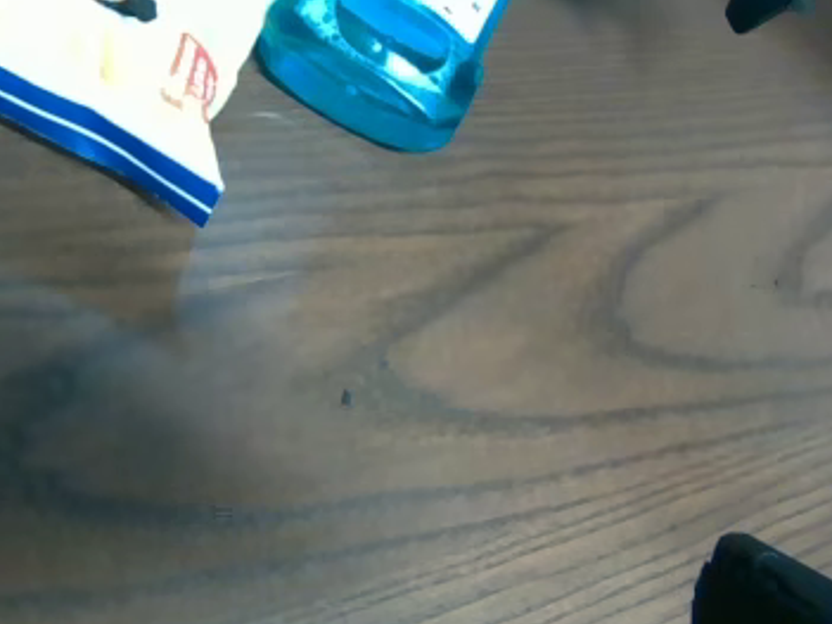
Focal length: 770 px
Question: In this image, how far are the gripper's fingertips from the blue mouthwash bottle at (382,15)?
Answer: 21.2 centimeters.

